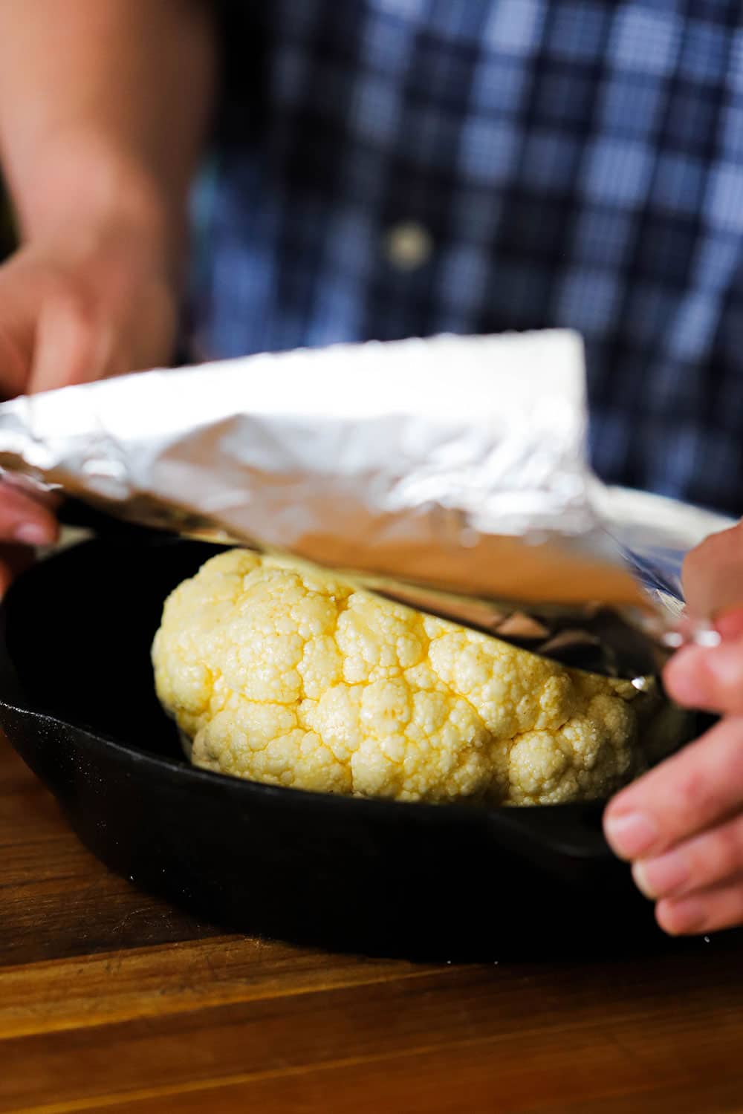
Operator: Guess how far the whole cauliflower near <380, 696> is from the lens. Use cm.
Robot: 53.4 cm
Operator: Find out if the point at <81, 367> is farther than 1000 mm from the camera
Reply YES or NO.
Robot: NO
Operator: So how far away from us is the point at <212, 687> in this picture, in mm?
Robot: 557 mm
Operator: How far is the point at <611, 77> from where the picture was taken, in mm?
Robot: 800 mm
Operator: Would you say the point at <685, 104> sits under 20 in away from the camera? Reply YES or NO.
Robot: NO
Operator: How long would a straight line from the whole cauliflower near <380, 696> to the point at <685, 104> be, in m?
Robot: 0.397 m
